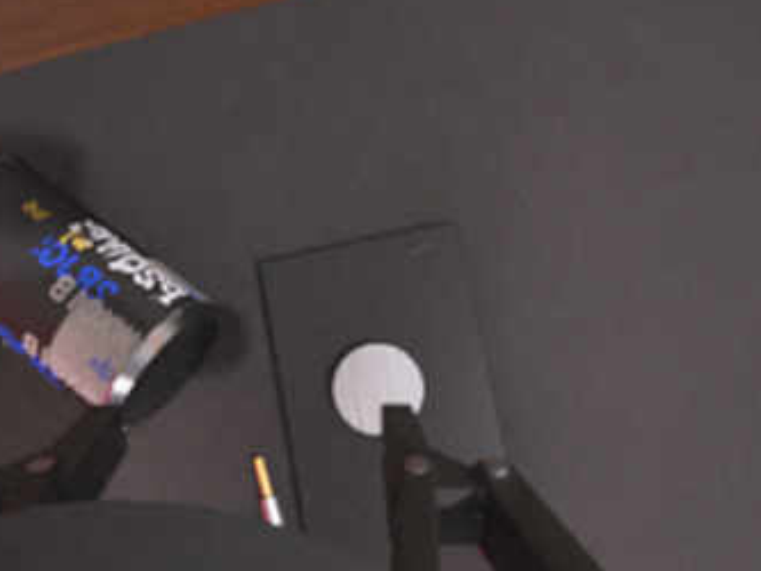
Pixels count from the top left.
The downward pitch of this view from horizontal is 82°.
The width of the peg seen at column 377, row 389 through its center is 3.8 centimetres.
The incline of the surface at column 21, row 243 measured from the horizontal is 21°.
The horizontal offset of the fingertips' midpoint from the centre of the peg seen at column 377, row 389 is 1.7 centimetres.
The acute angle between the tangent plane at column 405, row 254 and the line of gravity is 90°.
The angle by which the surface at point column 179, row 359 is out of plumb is 0°.
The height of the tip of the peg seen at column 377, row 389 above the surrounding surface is 0.8 centimetres.
